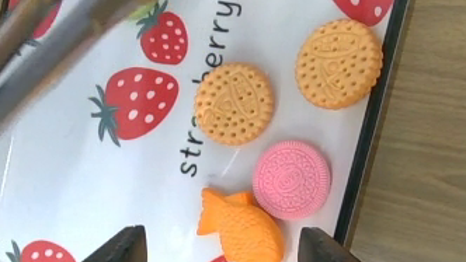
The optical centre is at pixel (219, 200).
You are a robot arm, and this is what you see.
Determine the 3D coordinates of the pink disc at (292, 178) in the camera frame, defined as x forward, y right, z down, and express them in inches.

[11.9, 1.6, -0.5]

Locate the orange fish in 3D relative to the camera. Output x, y, z in inches, where the axes are x forward, y right, z down.

[11.9, 0.7, 0.9]

